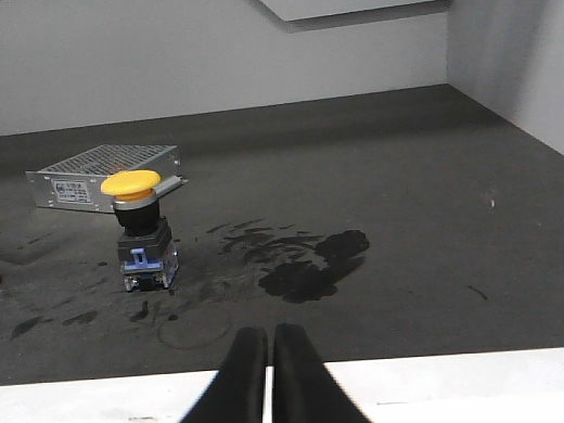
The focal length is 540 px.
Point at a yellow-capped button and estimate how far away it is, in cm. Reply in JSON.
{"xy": [132, 184], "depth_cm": 34.1}
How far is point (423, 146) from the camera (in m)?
0.586
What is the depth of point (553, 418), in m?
0.192
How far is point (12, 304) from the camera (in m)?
0.377
